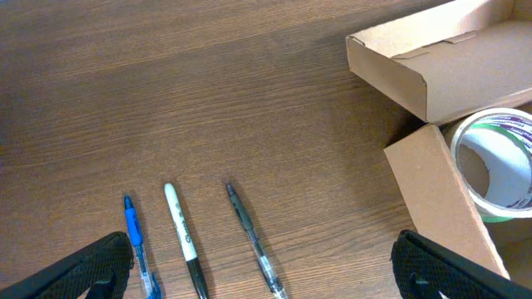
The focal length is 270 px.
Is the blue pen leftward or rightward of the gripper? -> left
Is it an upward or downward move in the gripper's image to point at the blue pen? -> down
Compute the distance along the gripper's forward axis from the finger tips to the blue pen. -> 4.8 in
